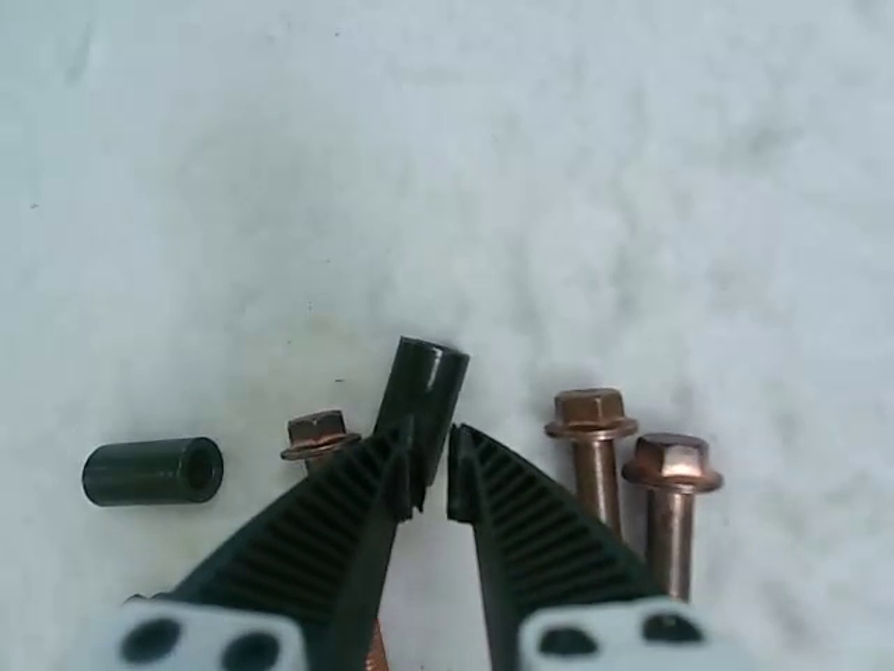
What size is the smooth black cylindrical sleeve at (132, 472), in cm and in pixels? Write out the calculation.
Actual size ~ 3.9 cm
Opposite edges: (82, 475), (222, 469)
Size in pixels = sqrt((222 - 82)**2 + (475 - 469)**2) = 140 px
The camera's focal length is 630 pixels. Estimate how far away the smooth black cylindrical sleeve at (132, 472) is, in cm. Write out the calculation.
Depth = focal length * actual size / size in pixels = 630 * 3.9 / 140 = 17.6 cm
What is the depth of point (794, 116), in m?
0.139
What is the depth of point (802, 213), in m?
0.139
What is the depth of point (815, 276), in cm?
13.8
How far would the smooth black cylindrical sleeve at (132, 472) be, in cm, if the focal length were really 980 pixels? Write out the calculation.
Depth = focal length * actual size / size in pixels = 980 * 3.9 / 140 = 27.3 cm
